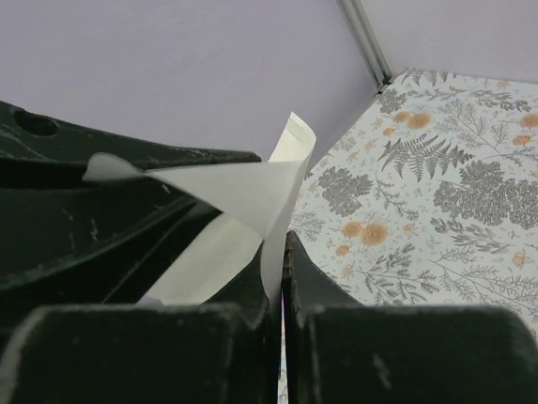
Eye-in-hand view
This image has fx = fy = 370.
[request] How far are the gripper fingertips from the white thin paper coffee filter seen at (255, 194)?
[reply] 3.3cm
